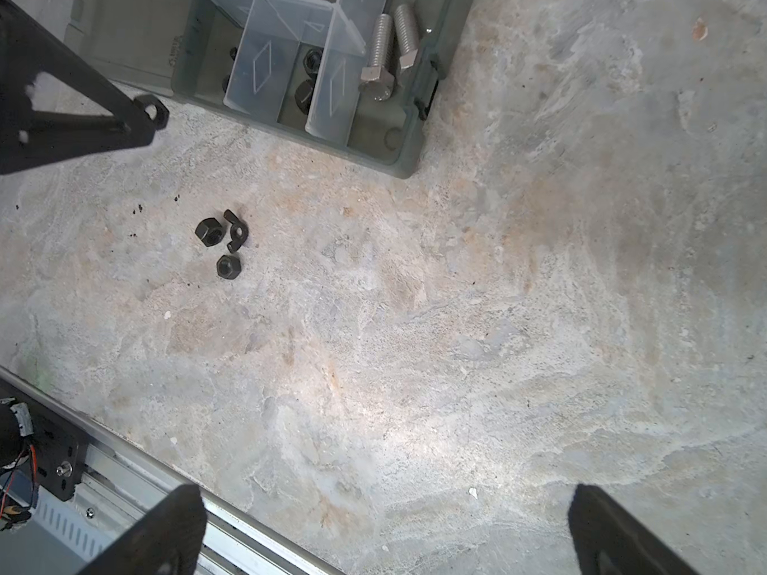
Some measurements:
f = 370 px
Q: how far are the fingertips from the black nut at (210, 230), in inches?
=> 11.4 in
